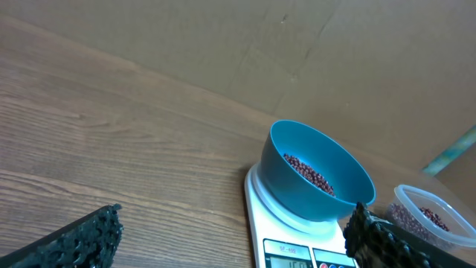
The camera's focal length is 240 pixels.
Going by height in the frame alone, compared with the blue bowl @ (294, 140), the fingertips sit lower.
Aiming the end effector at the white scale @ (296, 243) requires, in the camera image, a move down.
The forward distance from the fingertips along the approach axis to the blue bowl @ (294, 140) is 30 cm.
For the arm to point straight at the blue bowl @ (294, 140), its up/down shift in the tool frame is 12 cm down.
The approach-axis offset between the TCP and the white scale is 14 cm.
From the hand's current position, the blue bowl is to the right.
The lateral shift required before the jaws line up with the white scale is 7 cm right.
